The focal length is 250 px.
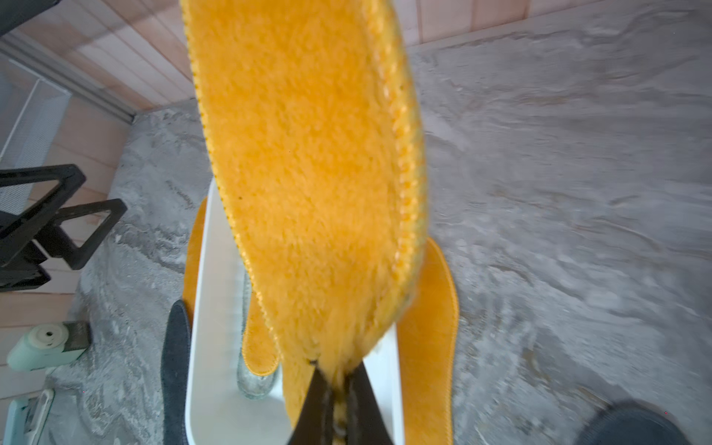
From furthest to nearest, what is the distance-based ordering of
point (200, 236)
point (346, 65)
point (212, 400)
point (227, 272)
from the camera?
point (200, 236)
point (227, 272)
point (212, 400)
point (346, 65)

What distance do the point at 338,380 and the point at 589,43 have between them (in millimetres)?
434

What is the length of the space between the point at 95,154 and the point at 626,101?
3.180 ft

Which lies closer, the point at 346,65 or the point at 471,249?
the point at 346,65

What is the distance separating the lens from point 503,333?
25.3cm

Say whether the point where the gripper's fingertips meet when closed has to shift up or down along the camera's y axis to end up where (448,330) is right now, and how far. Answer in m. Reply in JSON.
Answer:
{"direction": "down", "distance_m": 0.059}

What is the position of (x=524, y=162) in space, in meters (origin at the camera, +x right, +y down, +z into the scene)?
(0.210, -0.061, 0.285)

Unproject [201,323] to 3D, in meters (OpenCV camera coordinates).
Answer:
(-0.178, 0.123, 0.317)

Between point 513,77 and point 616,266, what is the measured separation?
0.228 meters

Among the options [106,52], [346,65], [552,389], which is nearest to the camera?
[346,65]

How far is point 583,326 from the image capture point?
232mm

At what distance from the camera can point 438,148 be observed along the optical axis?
0.327 m

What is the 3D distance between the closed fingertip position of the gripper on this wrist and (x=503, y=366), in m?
0.236

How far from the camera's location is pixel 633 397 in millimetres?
209

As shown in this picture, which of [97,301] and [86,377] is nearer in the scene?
[86,377]

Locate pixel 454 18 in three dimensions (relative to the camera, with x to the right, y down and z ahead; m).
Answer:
(0.165, -0.272, 0.360)

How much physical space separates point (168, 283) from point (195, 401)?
0.245 m

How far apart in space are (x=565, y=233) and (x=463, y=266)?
10.2 cm

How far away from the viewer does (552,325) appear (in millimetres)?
240

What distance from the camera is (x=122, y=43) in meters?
0.501

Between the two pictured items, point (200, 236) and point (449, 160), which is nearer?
point (449, 160)

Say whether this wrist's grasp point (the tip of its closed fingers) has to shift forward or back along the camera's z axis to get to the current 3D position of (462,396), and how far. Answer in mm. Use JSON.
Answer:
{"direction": "forward", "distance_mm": 158}

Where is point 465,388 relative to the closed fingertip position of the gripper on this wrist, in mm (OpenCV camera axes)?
(126, 110, 158)

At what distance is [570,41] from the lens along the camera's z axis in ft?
0.981

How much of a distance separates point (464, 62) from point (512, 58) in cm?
5.6

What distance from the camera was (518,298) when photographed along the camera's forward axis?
0.255 m

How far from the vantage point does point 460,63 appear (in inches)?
13.60
